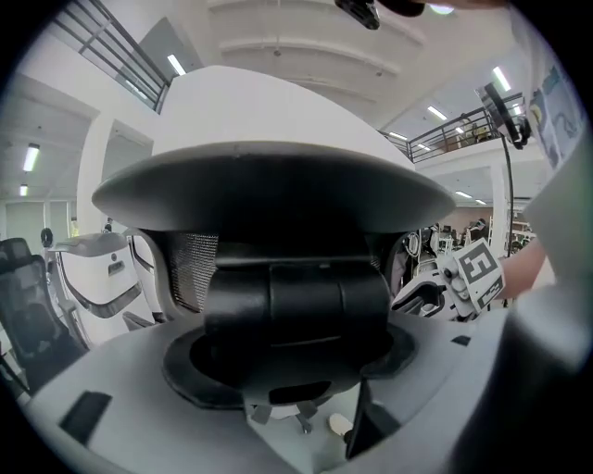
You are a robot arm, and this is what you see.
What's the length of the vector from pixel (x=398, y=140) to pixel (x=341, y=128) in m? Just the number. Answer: 3.59
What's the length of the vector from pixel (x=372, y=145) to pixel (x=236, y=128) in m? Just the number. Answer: 1.75
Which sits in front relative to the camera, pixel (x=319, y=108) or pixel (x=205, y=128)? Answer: pixel (x=205, y=128)
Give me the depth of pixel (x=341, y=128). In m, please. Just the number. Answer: 1.50
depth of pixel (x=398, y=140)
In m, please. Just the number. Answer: 3.28
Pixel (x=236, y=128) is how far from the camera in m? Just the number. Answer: 1.30
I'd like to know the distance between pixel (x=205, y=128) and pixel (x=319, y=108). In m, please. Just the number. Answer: 1.43
